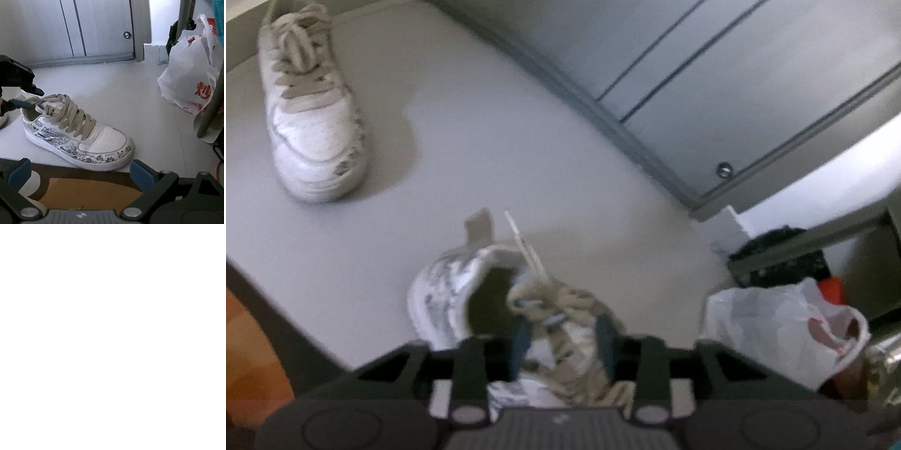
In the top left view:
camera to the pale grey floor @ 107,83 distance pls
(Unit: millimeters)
609 millimeters

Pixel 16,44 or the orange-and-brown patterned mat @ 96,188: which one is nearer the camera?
the orange-and-brown patterned mat @ 96,188

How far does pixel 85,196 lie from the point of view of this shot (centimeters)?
30 centimeters

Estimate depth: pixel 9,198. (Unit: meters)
0.06 meters

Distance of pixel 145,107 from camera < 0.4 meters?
no

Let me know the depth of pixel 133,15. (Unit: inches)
23 inches

